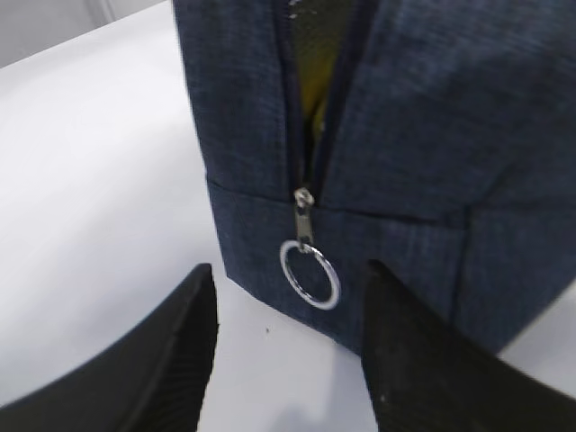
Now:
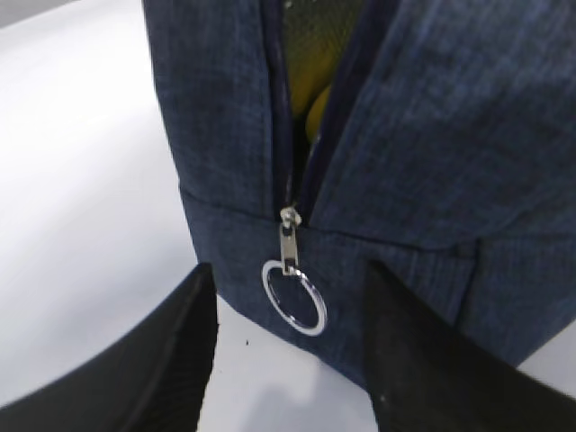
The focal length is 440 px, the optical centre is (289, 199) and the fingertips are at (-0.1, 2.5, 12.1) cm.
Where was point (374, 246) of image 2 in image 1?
[377, 220]
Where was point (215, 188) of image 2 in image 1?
[238, 175]
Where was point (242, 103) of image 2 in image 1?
[259, 96]
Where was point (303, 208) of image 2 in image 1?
[314, 187]
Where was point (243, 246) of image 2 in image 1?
[263, 229]
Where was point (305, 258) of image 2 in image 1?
[318, 237]
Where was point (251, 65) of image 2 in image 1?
[266, 63]
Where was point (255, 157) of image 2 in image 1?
[271, 143]
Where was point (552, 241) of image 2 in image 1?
[530, 211]
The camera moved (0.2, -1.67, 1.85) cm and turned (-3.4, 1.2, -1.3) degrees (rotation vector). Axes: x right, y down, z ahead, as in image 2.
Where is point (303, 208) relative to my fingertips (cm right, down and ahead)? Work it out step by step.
Match in image 1: (314, 187)
Lens distortion: small
Without the rotation = (314, 187) rotated by (3.4, -1.2, 1.3) degrees = (305, 161)
Disparity in y = 161 - 208 = -47 px
Pixels from centre = 161 - 199 = -38 px
Depth = (focal length * move down - pixels from centre * move ahead) / disparity = (440 * (-1.67) - (-38) * 1.85) / (-47) = (-734.8 - (-70.3)) / (-47) = -664.5 / (-47) = 14.1 cm
Right of the camera = (x - centre x) * depth / focal length = (303 - 289) * 14.1 / 440 = 0.4 cm
Down from the camera = (y - centre y) * depth / focal length = (208 - 199) * 14.1 / 440 = 0.3 cm
Offset = (right, down, depth) - fingertips = (0.4, 0.3, 14.1) - (-0.1, 2.5, 12.1) = (0.5, -2.2, 2.0) cm
Is that point where the fingertips would close? no
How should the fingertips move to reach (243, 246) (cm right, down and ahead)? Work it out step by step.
Match in image 1: (263, 229)
Lens distortion: small
Without the rotation = (263, 229) rotated by (3.4, -1.2, 1.3) degrees = (253, 202)
Disparity in y = 202 - 246 = -44 px
Pixels from centre = 202 - 199 = 3 px
Depth = (focal length * move down - pixels from centre * move ahead) / disparity = (440 * (-1.67) - 3 * 1.85) / (-44) = (-734.8 - 5.55) / (-44) = -740.35 / (-44) = 16.8 cm
Right of the camera = (x - centre x) * depth / focal length = (243 - 289) * 16.8 / 440 = -1.8 cm
Down from the camera = (y - centre y) * depth / focal length = (246 - 199) * 16.8 / 440 = 1.8 cm
Offset = (right, down, depth) - fingertips = (-1.8, 1.8, 16.8) - (-0.1, 2.5, 12.1) = (-1.7, -0.7, 4.7) cm
Is that point where the fingertips would close? no
